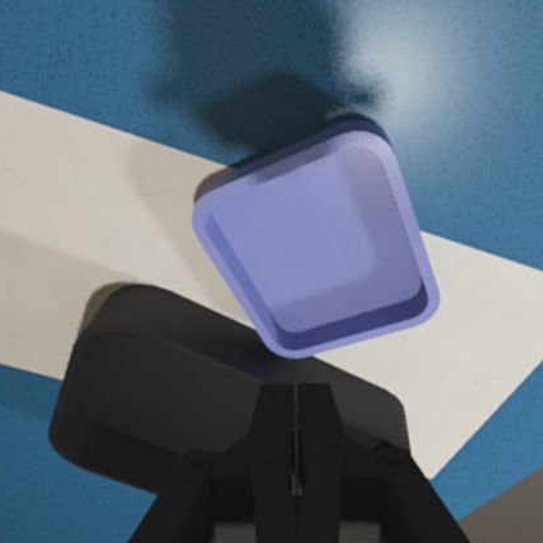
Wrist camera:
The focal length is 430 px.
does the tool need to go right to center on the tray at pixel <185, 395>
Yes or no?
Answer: no
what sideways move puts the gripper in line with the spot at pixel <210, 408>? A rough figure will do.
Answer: left: 8 centimetres
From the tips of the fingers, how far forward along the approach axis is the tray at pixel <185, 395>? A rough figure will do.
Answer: 23 centimetres
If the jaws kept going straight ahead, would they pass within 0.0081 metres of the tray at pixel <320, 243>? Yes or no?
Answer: no
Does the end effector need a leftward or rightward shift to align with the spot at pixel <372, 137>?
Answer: right
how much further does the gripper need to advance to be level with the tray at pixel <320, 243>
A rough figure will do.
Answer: 18 centimetres
